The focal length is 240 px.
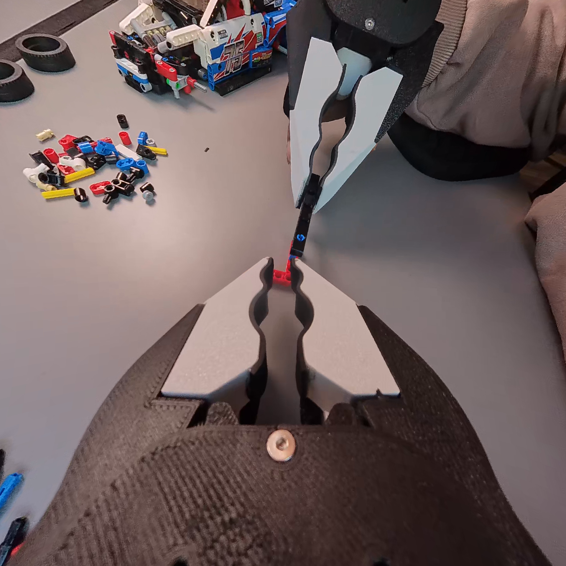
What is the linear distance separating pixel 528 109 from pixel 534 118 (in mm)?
14

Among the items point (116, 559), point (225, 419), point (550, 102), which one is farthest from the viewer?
point (550, 102)

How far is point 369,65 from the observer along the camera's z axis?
0.168 meters

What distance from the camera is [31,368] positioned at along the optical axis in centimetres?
13.2

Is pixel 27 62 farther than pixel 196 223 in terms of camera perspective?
Yes

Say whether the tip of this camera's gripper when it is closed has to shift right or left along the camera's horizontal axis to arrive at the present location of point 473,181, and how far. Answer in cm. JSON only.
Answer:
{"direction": "right", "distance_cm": 22.9}

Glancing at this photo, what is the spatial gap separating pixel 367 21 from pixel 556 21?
0.217m

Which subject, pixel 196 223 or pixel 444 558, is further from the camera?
pixel 196 223

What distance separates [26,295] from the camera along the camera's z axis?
0.148m

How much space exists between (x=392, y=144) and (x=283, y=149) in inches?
5.61

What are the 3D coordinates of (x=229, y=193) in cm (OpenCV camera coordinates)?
(-4.8, -8.0, 21.3)

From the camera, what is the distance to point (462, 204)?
0.859 ft

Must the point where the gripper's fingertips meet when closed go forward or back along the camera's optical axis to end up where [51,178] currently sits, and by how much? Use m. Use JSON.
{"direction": "forward", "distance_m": 0.026}

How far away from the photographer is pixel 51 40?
0.803 ft

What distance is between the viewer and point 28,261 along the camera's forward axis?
0.515ft

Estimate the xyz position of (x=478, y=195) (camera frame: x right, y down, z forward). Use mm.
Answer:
(226, -102, 275)

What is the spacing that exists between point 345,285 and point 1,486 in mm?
216

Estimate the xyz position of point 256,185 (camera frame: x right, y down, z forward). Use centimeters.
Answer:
(-2.5, -9.2, 22.3)

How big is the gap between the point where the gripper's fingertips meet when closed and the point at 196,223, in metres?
0.088

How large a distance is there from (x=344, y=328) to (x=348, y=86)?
0.632ft

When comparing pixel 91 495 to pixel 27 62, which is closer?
pixel 91 495

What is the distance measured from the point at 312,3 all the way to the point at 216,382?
0.214 m

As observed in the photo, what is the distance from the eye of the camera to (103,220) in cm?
18.0

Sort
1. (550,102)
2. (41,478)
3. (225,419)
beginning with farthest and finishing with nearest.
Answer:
(550,102) > (41,478) > (225,419)

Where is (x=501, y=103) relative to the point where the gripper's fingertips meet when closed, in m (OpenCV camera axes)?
(0.218, -0.165, 0.085)

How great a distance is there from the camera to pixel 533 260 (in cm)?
24.2

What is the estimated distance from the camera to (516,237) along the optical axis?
0.253 m
